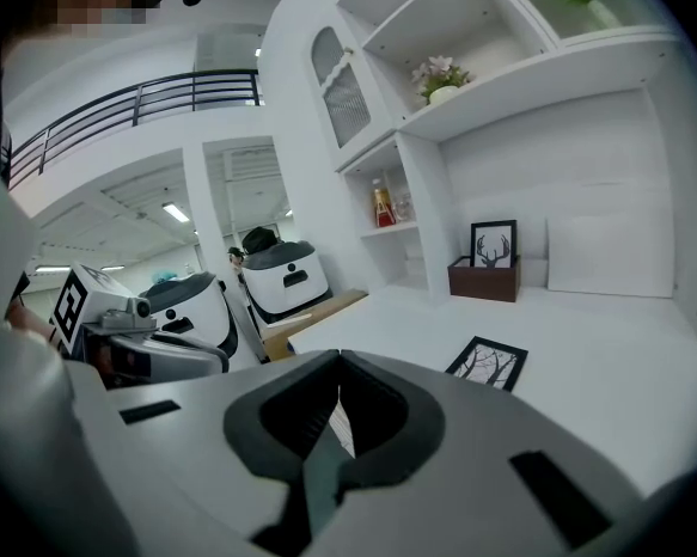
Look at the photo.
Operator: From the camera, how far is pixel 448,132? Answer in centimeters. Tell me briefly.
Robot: In this image, the depth of pixel 448,132 is roughly 40.6 centimeters.
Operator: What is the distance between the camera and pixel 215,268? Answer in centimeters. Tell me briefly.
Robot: In camera coordinates, pixel 215,268 has a depth of 146.4 centimeters.
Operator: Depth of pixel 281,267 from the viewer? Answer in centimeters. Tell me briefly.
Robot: From where the picture was taken, pixel 281,267 is about 108.7 centimeters away.
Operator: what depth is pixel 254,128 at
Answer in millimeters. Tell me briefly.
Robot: The depth of pixel 254,128 is 1486 millimeters.
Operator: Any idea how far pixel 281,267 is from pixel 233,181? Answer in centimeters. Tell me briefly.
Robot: Between pixel 281,267 and pixel 233,181, the distance is 258.3 centimeters.
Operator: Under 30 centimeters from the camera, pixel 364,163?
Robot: No.
